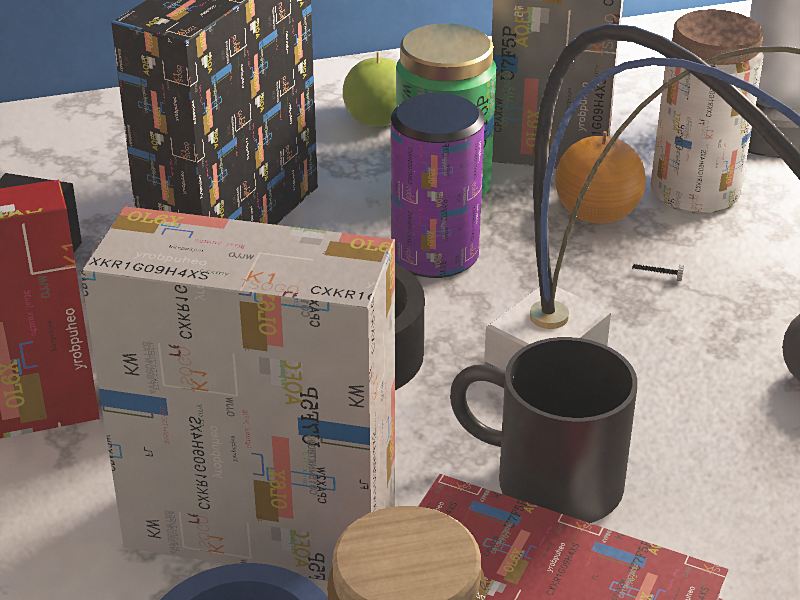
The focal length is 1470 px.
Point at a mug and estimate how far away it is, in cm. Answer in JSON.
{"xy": [554, 446], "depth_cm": 84.2}
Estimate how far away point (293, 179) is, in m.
1.139
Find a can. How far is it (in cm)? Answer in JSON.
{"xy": [436, 183], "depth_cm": 102.7}
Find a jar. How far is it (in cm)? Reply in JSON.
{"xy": [702, 119], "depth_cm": 109.5}
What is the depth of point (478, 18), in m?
1.386
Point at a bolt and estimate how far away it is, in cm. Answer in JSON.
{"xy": [661, 270], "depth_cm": 107.8}
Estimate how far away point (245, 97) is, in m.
1.040
